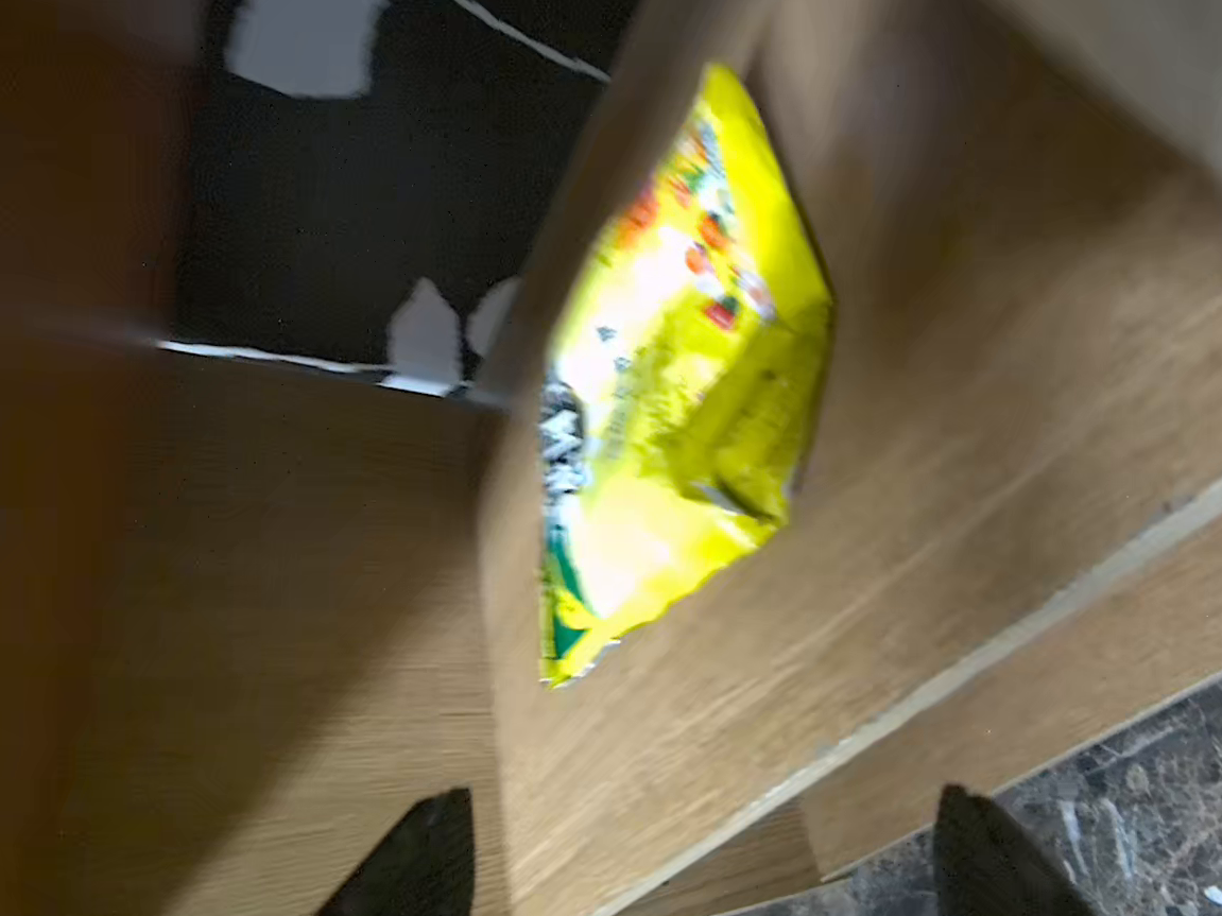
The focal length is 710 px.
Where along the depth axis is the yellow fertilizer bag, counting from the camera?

I'd say 17.7 cm.

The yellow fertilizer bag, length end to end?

I'd guess 14.1 cm.

